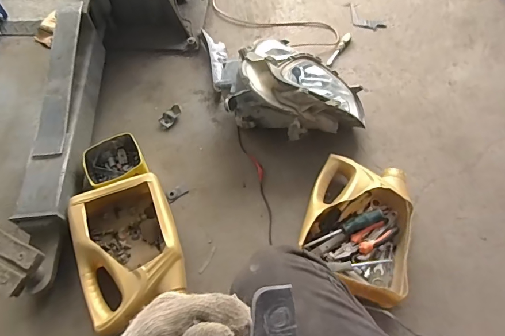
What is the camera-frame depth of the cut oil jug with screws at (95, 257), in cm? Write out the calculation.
Edges: (82, 192), (122, 330)
Actual size parallel to the image plane: about 30.8 cm
Size in the image = sqrt((122 - 82)^2 + (330 - 192)^2) = 144 px
Focal length: about 360 px
Distance = focal length * actual size / size in the image = 360 * 30.8 / 144 = 77.0 cm
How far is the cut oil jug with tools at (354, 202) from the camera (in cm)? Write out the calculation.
Edges: (355, 161), (355, 295)
Actual size parallel to the image plane: about 28.9 cm
Size in the image = 295 - 161 = 134 px
Distance = focal length * actual size / size in the image = 360 * 28.9 / 134 = 77.6 cm
